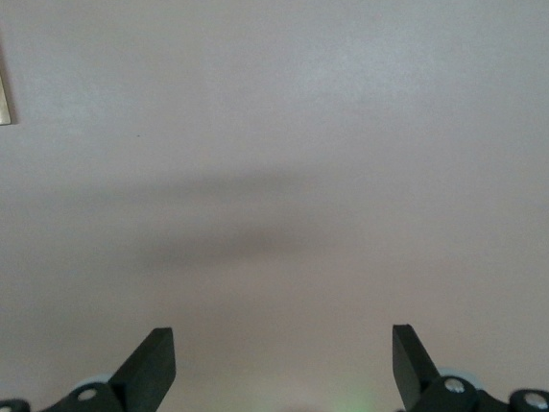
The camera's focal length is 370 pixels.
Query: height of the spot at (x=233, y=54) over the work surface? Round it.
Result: It's 0 cm up.
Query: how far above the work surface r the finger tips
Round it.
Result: I'd estimate 41 cm.
